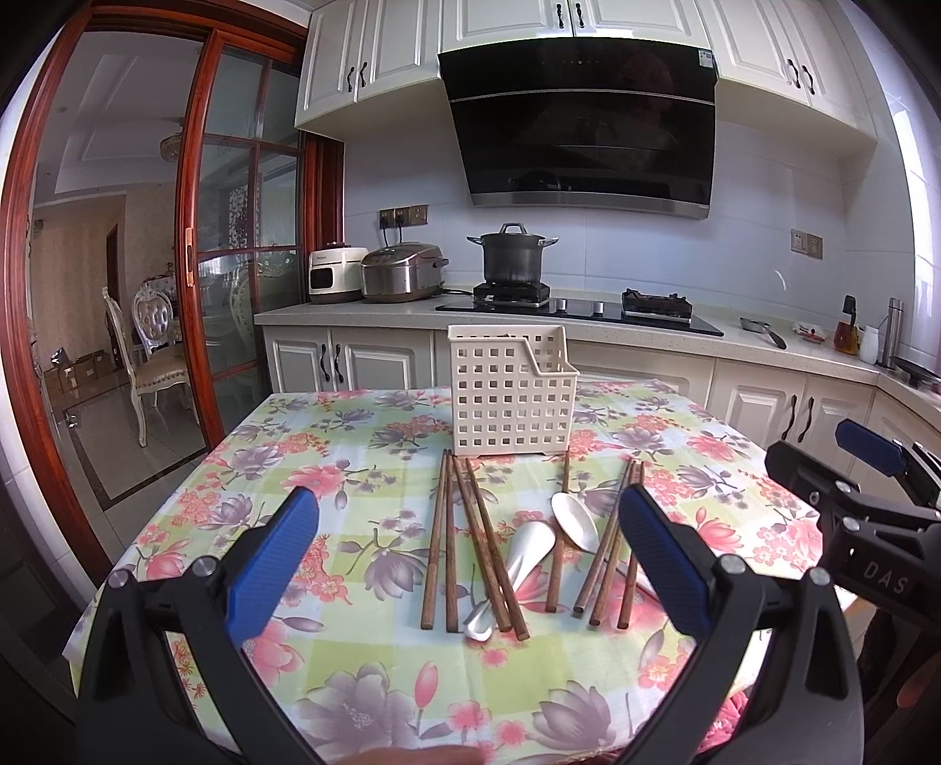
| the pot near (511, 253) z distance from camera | 105 centimeters |
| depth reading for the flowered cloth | 18 centimeters |
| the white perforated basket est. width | 14 centimeters |
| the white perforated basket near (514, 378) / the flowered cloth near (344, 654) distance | 32 centimeters |
